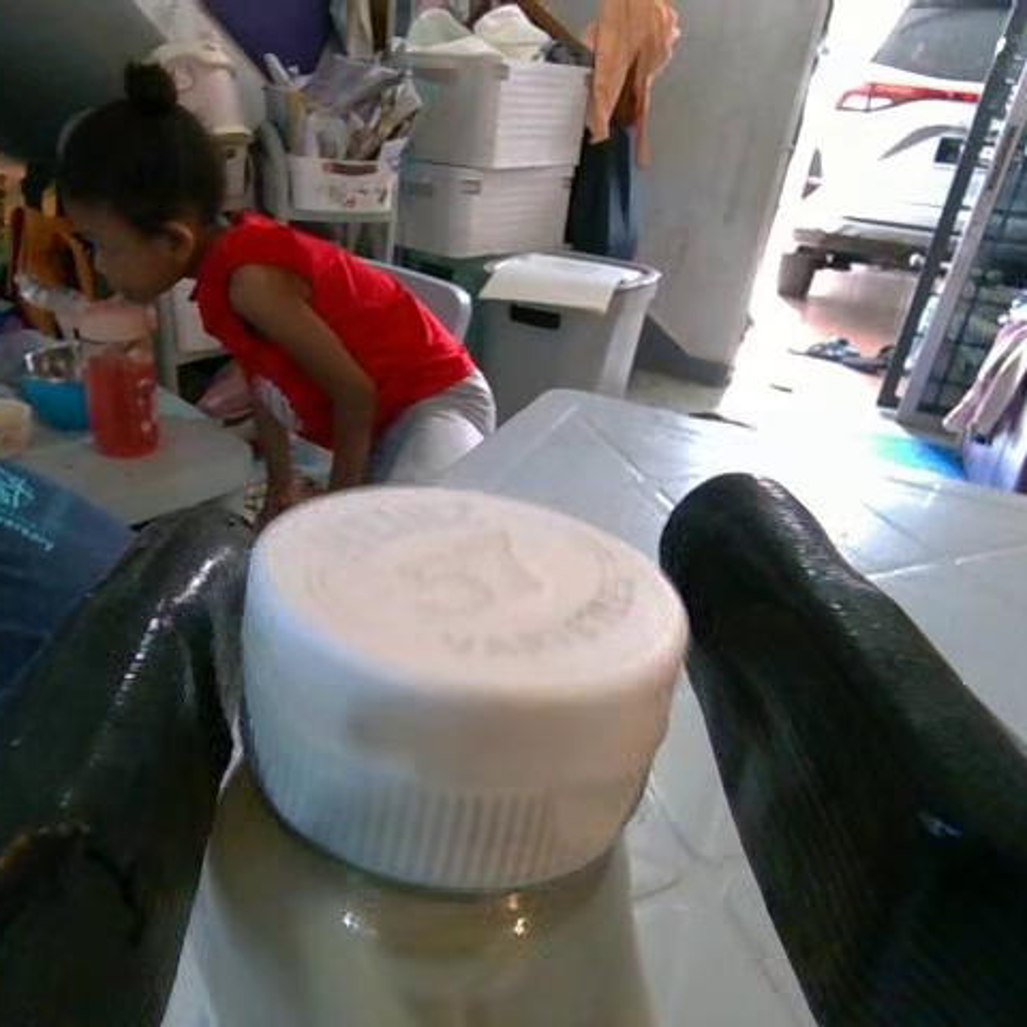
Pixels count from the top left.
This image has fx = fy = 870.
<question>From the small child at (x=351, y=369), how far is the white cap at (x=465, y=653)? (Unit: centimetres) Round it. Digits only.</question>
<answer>93</answer>
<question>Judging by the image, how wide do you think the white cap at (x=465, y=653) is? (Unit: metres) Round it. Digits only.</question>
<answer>0.03</answer>
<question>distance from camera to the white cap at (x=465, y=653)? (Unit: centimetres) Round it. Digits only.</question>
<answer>6</answer>
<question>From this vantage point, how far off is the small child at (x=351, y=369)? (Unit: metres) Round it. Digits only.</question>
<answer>0.97</answer>
